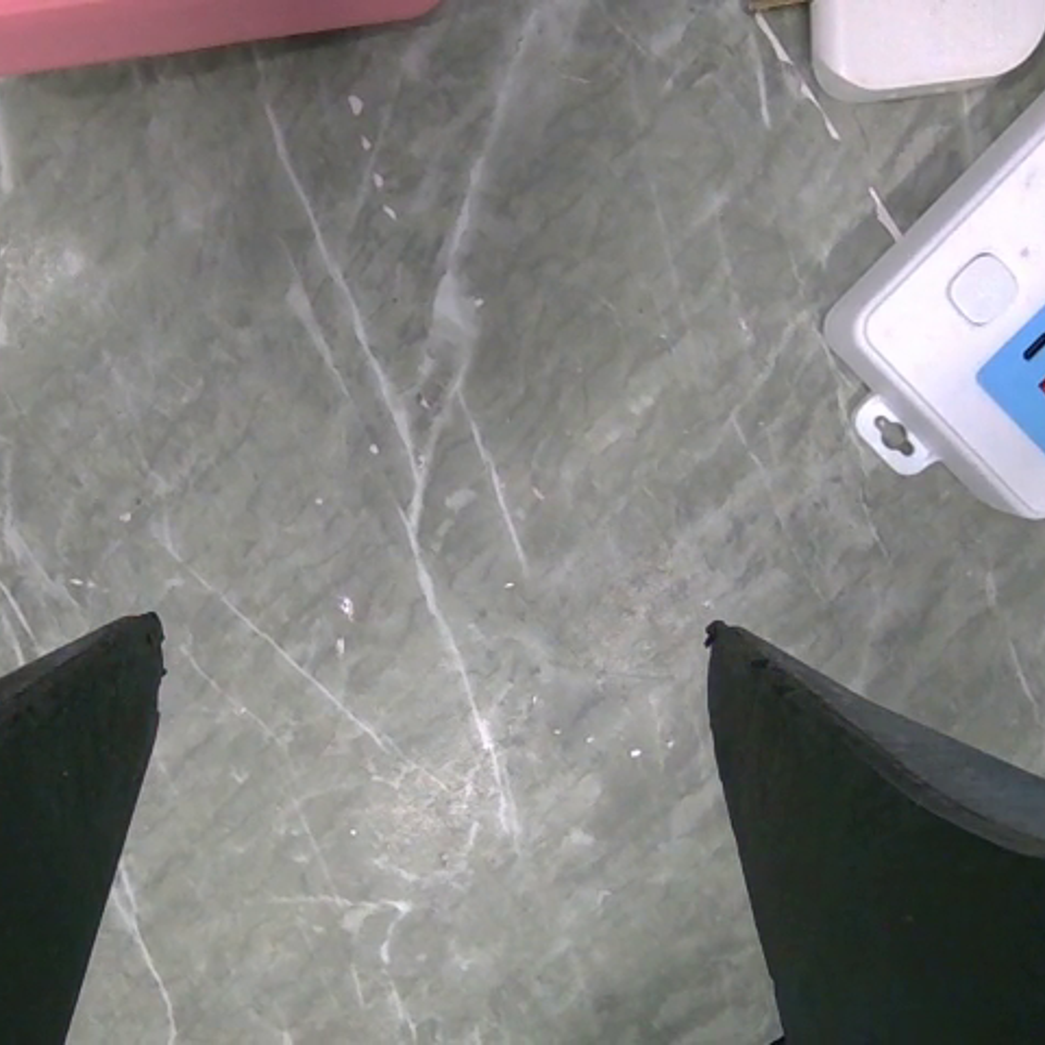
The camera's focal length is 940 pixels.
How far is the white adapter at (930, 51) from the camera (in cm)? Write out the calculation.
Physical span ≈ 5.5 cm
Edge pixels: (813, 51), (1033, 51)
Span in pixels = 1033 - 813 = 220 px
Distance from the camera = focal length · physical span / span in pixels = 940 · 5.5 / 220 = 23.5 cm
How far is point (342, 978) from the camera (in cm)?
31.9
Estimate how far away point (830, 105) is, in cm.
25.6
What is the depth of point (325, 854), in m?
0.309
